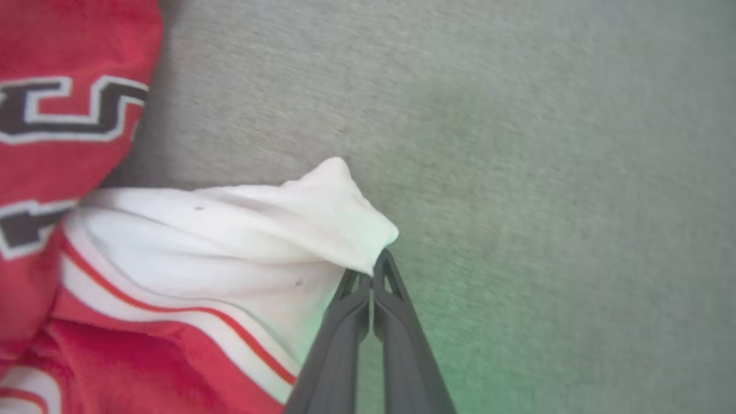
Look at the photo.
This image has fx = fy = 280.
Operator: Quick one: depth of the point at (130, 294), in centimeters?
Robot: 9.3 cm
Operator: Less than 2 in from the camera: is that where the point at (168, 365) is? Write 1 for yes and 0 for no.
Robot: 0
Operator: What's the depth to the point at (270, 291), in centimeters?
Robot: 9.7 cm
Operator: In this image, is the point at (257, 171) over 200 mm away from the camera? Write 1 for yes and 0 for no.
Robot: 0
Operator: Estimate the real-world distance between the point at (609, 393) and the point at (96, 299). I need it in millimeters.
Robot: 198 mm
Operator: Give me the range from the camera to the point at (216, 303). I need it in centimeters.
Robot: 9.5 cm
